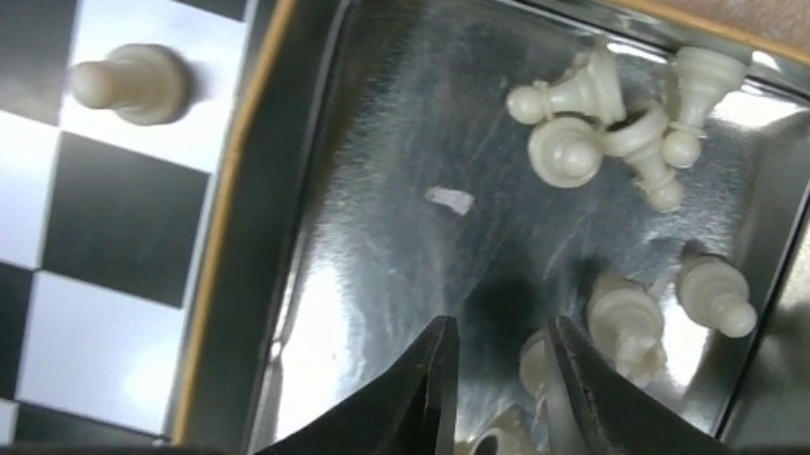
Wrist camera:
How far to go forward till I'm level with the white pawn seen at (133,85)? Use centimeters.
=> 2.3
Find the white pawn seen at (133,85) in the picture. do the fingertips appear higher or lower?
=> lower
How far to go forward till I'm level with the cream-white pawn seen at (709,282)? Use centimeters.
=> 1.4
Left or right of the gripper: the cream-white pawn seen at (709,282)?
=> right
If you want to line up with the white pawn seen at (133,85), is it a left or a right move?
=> left
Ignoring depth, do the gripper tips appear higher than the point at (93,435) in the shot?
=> yes
